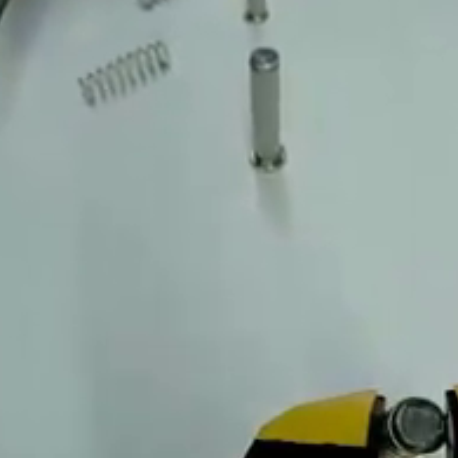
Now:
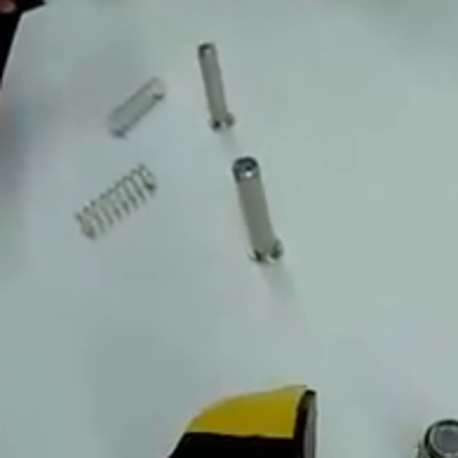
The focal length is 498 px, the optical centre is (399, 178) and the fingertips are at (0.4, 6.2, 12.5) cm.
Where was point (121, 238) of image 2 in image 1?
[121, 111]
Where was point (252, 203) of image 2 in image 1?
[264, 100]
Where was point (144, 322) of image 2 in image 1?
[120, 206]
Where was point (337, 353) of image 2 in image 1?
[317, 285]
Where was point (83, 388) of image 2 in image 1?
[42, 264]
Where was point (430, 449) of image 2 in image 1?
[396, 430]
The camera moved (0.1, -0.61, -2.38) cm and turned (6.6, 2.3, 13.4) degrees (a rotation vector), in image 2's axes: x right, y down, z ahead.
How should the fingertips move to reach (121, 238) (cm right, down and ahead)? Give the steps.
Match in image 1: (121, 111)
Lens distortion: noticeable, but triangulation still works here
With the camera's turn undone = (121, 111) rotated by (-6.6, -2.3, -13.4) degrees = (93, 237)
Disparity in x = 93 - 121 = -28 px
Pixels from centre = 93 - 399 = -306 px
Depth = (focal length × move right - pixels from centre × move ahead) / disparity = (498 × 0.1 - (-306) × (-2.38)) / (-28) = (49.8 - 728.28) / (-28) = -678.48 / (-28) = 24.2 cm
Right of the camera ≈ -15.3 cm
Down from the camera ≈ 3.3 cm
From the fingertips = (right, down, depth) - fingertips = (-15.3, 3.3, 24.2) - (0.4, 6.2, 12.5) = (-15.7, -2.9, 11.7) cm
Between the fingers? no
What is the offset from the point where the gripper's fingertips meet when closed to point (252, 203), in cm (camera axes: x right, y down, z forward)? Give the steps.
Match in image 1: (264, 100)
Lens distortion: small
With the camera's turn undone = (264, 100) rotated by (-6.6, -2.3, -13.4) degrees = (236, 193)
Disparity in x = 236 - 252 = -16 px
Pixels from centre = 236 - 399 = -163 px
Depth = (focal length × move right - pixels from centre × move ahead) / disparity = (498 × 0.1 - (-163) × (-2.38)) / (-16) = (49.8 - 387.94) / (-16) = -338.14 / (-16) = 21.1 cm
Right of the camera ≈ -6.4 cm
Down from the camera ≈ 1.1 cm
From the fingertips = (right, down, depth) - fingertips = (-6.4, 1.1, 21.1) - (0.4, 6.2, 12.5) = (-6.8, -5.1, 8.6) cm
Between the fingers? no
